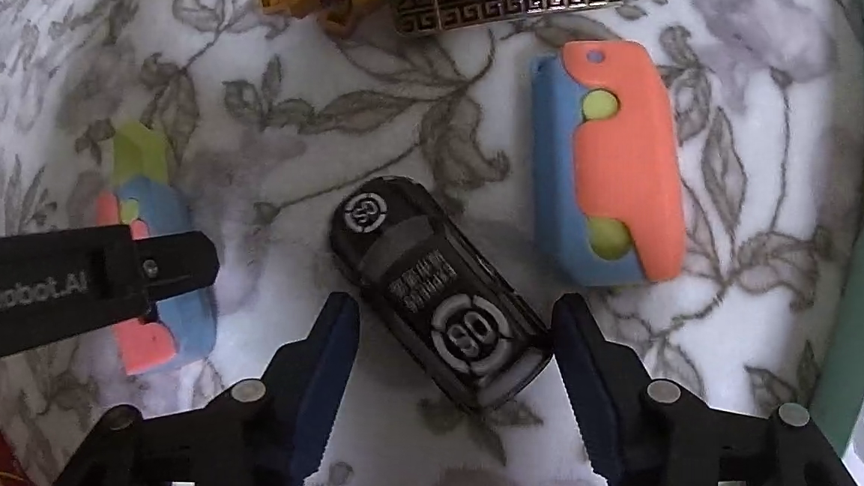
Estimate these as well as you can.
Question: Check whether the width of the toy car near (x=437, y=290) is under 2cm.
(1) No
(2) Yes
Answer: 1

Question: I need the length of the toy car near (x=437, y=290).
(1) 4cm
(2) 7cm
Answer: 2

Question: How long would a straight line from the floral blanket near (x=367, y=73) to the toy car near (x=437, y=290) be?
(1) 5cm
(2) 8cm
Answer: 2

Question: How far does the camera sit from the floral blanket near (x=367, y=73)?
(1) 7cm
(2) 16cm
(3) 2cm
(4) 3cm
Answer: 2

